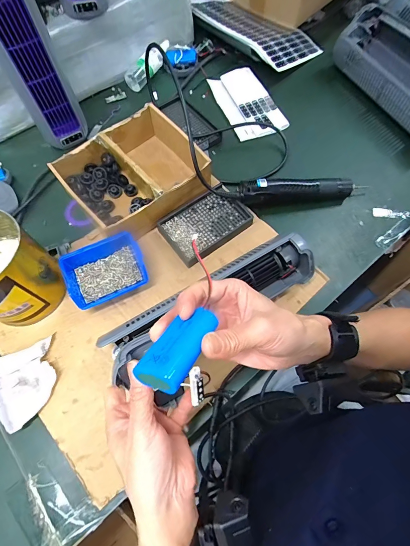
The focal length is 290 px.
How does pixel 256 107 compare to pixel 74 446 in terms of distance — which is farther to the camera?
pixel 256 107

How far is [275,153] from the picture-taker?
560 millimetres

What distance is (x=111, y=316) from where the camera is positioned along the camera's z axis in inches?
17.16

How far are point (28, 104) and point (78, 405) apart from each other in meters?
0.477

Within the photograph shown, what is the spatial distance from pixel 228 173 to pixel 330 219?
0.211 metres

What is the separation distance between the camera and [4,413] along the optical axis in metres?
0.375

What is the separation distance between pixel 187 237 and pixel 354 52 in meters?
0.548

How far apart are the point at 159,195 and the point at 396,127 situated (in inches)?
20.66

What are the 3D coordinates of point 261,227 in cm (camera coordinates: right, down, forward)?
(9.6, -7.7, 49.8)

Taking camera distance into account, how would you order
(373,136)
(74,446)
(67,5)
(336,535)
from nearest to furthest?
(336,535) < (74,446) < (67,5) < (373,136)

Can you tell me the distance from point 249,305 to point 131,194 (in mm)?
352

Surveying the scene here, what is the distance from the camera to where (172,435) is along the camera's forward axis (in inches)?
11.23

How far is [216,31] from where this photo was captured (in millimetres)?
659

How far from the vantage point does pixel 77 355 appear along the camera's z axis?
16.21 inches

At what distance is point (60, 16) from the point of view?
0.530 meters

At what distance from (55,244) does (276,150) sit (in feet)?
1.419

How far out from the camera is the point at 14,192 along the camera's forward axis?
0.516 meters

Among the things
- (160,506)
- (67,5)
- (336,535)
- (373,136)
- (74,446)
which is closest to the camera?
(336,535)

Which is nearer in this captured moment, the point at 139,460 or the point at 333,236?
the point at 139,460

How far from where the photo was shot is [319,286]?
458 mm

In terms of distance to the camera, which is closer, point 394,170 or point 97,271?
point 97,271

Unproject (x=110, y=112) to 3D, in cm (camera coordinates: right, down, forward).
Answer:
(-19.5, -33.1, 60.5)

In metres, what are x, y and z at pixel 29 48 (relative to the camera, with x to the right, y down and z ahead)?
(-0.251, -0.320, 0.419)
